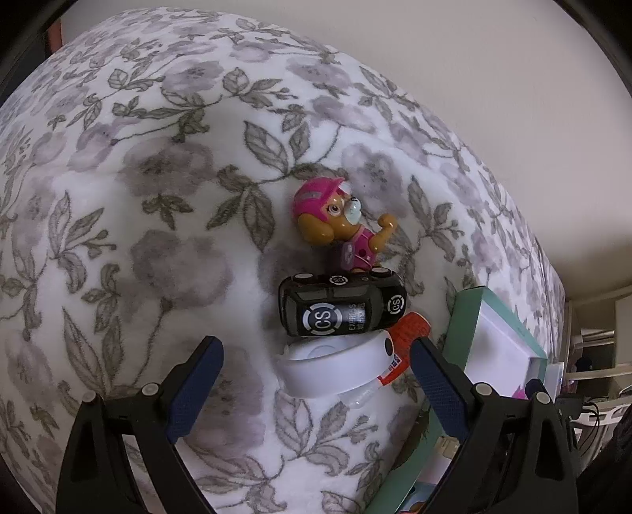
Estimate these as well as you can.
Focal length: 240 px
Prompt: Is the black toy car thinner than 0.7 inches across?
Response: no

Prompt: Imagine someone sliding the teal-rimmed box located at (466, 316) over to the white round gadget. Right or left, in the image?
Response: left

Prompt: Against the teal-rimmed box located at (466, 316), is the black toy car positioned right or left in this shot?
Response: left

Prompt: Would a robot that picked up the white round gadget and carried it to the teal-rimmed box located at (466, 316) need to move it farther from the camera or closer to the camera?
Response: farther

